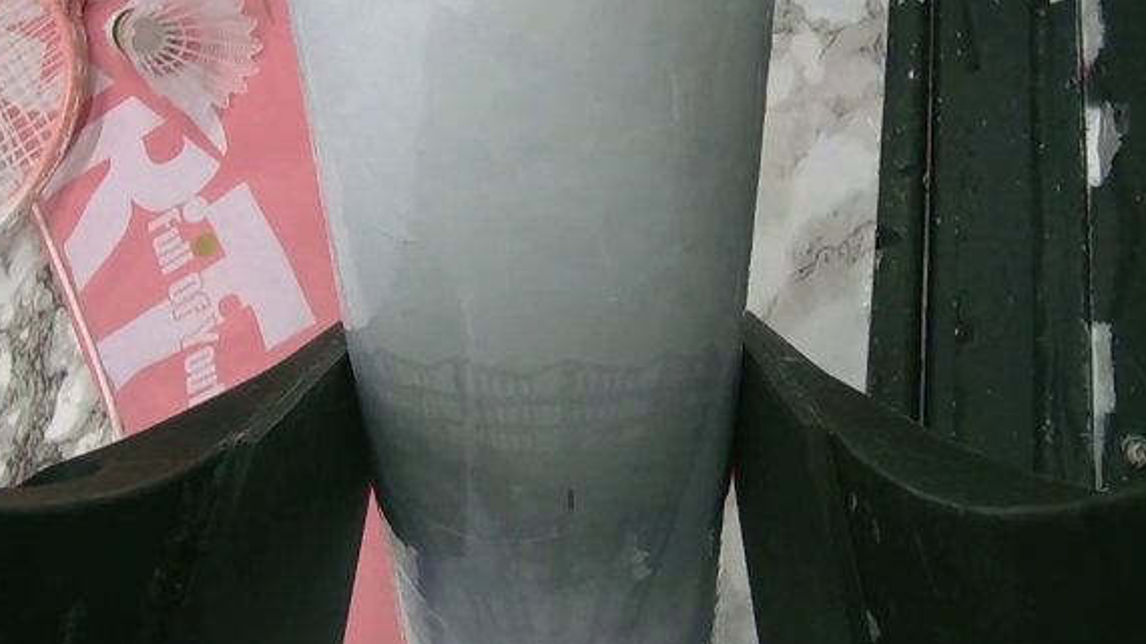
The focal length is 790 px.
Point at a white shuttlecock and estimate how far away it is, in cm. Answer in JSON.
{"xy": [187, 37], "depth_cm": 41.1}
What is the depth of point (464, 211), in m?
0.087
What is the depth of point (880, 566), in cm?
6.9
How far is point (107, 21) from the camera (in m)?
0.428
